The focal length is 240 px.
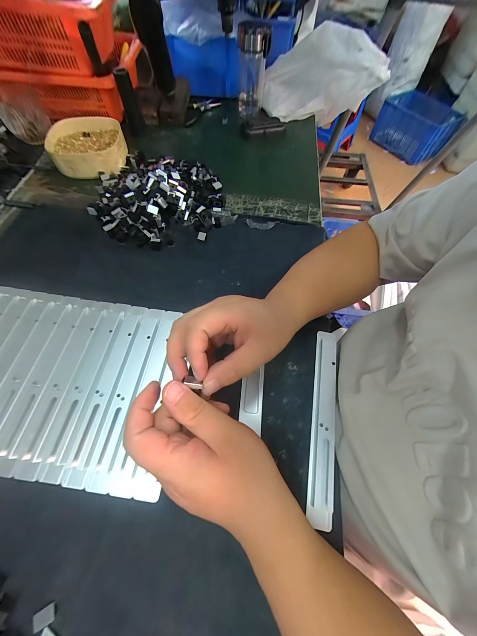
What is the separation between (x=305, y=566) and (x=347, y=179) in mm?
1899

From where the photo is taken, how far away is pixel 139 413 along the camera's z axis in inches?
7.10

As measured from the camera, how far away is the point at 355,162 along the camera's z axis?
1590mm

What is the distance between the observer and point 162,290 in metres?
0.364

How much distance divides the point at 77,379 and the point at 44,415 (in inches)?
1.87

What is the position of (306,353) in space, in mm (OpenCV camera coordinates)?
(93, 48, 326)

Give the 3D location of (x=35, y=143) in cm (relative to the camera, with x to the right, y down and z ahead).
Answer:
(-45.0, -38.8, 53.0)

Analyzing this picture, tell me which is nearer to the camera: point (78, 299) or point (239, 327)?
point (239, 327)

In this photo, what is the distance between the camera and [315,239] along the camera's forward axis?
0.418 metres

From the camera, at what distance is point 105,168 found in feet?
1.615

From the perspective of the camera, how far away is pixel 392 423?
0.233m

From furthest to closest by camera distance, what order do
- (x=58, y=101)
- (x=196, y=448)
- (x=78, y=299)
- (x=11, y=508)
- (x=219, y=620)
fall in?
(x=58, y=101) > (x=78, y=299) > (x=11, y=508) > (x=219, y=620) > (x=196, y=448)

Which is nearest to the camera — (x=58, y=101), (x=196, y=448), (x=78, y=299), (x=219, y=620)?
(x=196, y=448)

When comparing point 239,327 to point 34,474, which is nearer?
point 239,327

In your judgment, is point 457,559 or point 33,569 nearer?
point 457,559

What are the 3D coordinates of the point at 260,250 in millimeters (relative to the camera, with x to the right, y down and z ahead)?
(37, -115, 409)

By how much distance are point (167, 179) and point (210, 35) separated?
433 mm

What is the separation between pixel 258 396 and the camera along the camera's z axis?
28.8 centimetres

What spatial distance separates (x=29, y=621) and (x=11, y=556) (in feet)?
0.176

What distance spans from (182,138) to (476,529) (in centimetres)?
80.0

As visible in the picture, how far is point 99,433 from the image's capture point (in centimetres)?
26.7

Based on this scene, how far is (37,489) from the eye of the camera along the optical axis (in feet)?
0.809

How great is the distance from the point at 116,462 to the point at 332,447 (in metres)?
0.235
